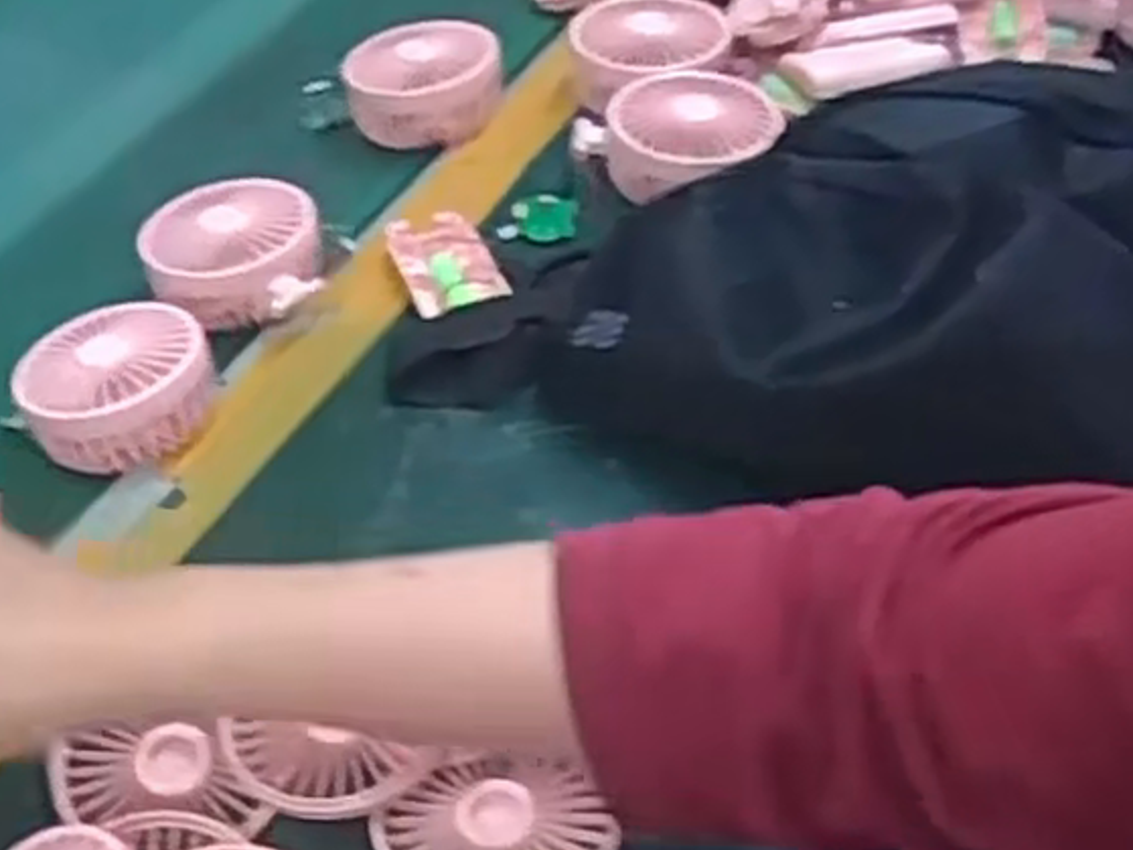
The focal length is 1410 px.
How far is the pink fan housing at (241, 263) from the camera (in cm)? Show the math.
Endpoints: (136, 253), (325, 253)
True span ≈ 9.5 cm
Apparent span = 325 - 136 = 189 px
Distance = focal length * true span / apparent span = 1410 * 9.5 / 189 = 70.9 cm
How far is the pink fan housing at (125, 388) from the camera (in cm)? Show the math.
Endpoints: (10, 388), (216, 388)
True span ≈ 9.6 cm
Apparent span = 216 - 10 = 206 px
Distance = focal length * true span / apparent span = 1410 * 9.6 / 206 = 65.7 cm
